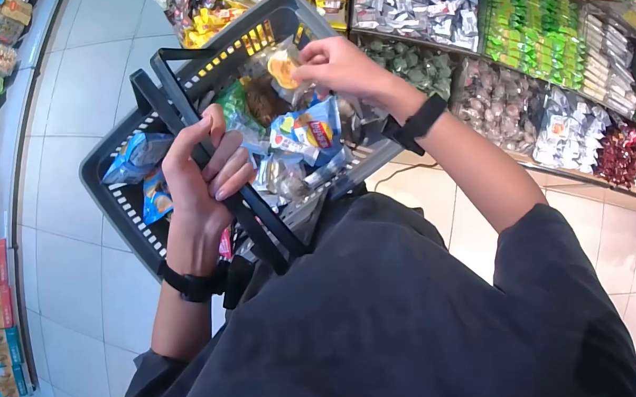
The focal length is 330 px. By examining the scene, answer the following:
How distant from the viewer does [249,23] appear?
463mm

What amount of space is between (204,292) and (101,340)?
5.654ft

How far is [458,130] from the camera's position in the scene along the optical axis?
0.34 metres

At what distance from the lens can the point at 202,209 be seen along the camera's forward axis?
12.83 inches

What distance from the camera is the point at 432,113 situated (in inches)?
13.84

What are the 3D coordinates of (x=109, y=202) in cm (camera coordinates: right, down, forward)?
(-36.1, 0.5, 48.4)

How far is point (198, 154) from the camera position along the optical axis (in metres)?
0.33

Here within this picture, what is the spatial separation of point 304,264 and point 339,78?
0.22 metres

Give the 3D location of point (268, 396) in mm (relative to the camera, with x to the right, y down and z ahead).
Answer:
(-33, 145, 204)

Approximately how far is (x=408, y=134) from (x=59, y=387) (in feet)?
8.26

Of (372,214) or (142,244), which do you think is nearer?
(372,214)

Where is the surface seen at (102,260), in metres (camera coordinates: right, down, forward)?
(-1.161, 0.338, 1.456)

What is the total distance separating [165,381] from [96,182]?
37.8 centimetres

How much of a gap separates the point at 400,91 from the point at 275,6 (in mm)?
266

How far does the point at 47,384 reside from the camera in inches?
53.58

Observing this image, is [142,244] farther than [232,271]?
Yes

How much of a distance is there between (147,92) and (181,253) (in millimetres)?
191

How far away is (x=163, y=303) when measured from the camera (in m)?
0.35

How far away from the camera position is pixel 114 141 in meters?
0.47

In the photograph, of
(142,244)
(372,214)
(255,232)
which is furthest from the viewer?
(142,244)

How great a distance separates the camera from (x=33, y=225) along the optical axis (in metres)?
1.42

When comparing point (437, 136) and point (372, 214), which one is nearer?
point (437, 136)

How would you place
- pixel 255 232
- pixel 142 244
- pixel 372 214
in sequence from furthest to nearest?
pixel 142 244
pixel 372 214
pixel 255 232
